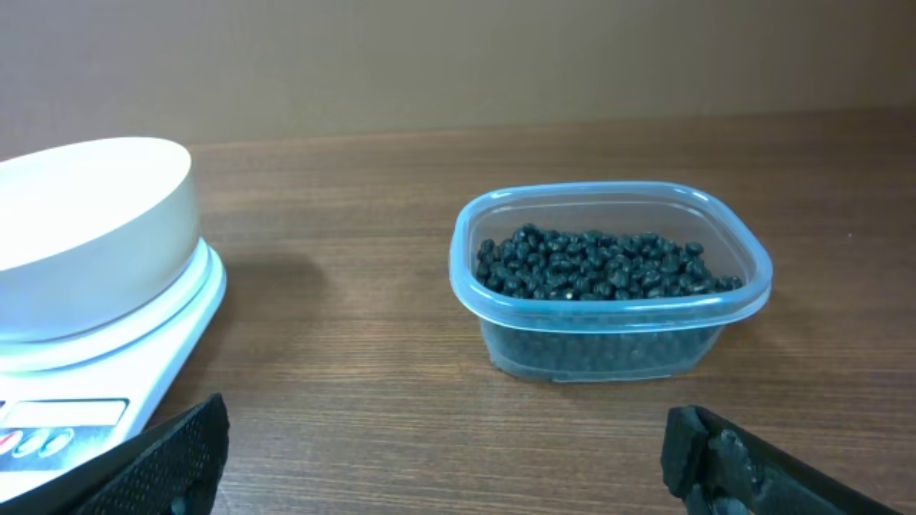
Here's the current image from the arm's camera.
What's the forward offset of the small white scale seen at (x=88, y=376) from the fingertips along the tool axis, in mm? 138
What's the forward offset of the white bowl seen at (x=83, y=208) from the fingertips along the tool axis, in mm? 254
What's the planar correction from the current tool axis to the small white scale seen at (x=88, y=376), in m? left: 0.210; down: 0.101
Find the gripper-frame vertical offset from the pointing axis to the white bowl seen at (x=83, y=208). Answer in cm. down: 3.8
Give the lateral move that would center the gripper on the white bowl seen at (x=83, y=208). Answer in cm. left: 27.8
